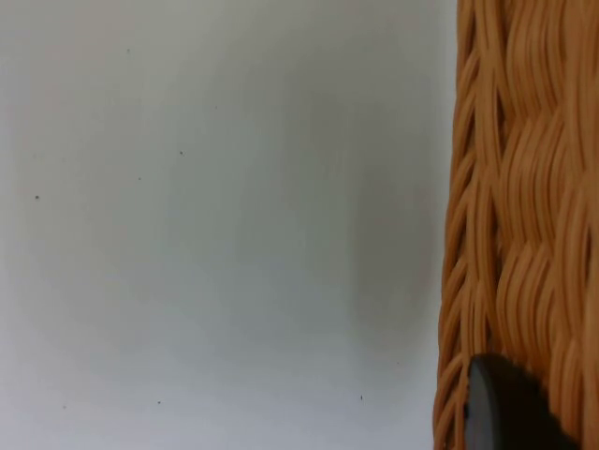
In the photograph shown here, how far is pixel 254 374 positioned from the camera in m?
0.275

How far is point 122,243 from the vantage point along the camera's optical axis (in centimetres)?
24.0

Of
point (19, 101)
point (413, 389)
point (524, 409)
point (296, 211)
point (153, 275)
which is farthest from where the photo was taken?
point (413, 389)

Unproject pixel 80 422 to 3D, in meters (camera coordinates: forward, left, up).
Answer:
(0.238, 0.091, -0.077)

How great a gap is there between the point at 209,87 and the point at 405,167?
11.7 cm

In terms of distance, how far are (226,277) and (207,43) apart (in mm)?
105

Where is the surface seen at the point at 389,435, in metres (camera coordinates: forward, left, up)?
(0.321, -0.048, -0.111)

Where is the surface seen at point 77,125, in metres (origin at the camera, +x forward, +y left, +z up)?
(0.229, 0.089, 0.044)

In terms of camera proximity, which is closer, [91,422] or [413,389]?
[91,422]

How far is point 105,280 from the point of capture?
0.238 meters

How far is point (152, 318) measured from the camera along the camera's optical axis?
0.248 metres

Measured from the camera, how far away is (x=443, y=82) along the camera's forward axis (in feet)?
1.063

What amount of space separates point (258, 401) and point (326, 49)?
0.573 ft

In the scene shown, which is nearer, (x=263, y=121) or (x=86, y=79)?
(x=86, y=79)

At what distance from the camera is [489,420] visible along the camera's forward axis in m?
0.092

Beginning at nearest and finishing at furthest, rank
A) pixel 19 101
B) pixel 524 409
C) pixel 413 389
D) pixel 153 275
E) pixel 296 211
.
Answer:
pixel 524 409 → pixel 19 101 → pixel 153 275 → pixel 296 211 → pixel 413 389

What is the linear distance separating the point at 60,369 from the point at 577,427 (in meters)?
0.201

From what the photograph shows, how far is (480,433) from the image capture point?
9.0 cm

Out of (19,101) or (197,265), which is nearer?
(19,101)

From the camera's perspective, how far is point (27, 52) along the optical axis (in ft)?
0.718

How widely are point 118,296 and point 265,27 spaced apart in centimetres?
13.8

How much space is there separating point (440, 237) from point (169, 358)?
166mm

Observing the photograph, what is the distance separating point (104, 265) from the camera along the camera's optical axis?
0.237 m
